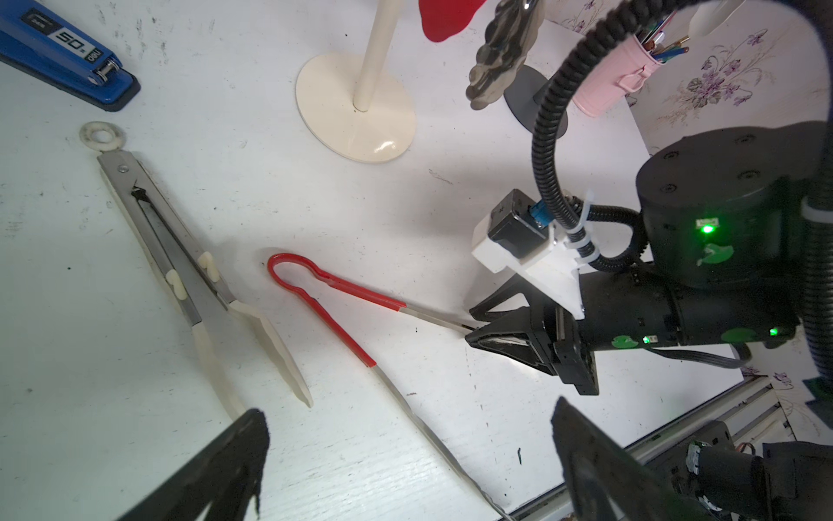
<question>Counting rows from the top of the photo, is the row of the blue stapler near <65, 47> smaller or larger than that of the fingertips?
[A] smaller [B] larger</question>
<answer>A</answer>
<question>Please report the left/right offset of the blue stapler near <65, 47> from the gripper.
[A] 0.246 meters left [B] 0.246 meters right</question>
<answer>A</answer>
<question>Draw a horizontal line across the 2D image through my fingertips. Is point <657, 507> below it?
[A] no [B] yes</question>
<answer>B</answer>
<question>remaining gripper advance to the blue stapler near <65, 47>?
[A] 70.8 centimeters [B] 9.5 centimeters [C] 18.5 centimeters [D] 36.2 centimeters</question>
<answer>C</answer>
